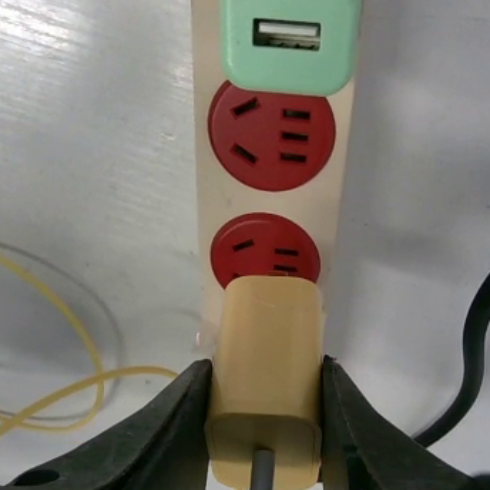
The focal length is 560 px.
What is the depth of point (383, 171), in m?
0.194
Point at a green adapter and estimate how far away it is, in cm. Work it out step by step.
Pixel: (289, 13)
Edges: (221, 29), (358, 29)
Apparent span = 358 − 221 = 137 px
Physical span ≈ 2.5 cm
Distance from the camera = focal length × physical span ÷ apparent span = 560 × 2.5 ÷ 137 = 10.2 cm
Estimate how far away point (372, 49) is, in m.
0.171
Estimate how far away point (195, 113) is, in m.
0.162
